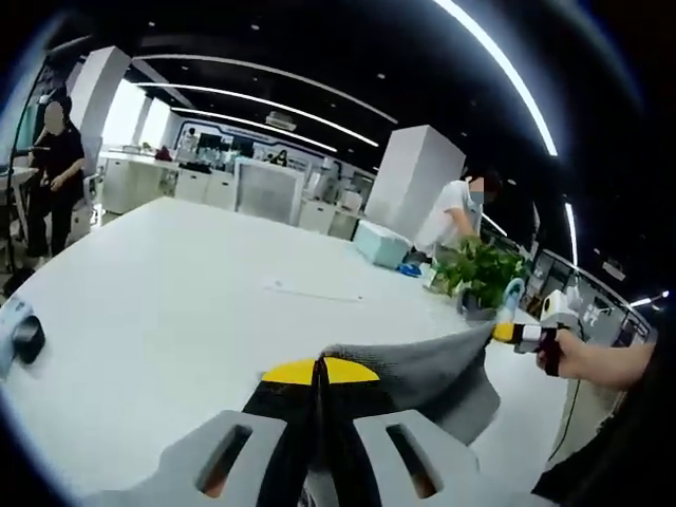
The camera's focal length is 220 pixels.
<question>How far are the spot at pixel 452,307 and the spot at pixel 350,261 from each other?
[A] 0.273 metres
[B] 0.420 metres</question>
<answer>B</answer>
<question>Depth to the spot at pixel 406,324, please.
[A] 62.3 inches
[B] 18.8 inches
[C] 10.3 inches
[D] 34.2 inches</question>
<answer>B</answer>
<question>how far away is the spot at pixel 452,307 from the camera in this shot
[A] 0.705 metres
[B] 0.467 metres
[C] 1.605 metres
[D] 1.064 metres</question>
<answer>A</answer>
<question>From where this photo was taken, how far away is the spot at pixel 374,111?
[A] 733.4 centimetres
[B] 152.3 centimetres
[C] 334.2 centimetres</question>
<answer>C</answer>
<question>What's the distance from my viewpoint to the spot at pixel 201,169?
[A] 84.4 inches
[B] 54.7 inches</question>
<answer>A</answer>
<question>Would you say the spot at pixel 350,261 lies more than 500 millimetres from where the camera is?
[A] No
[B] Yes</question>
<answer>B</answer>
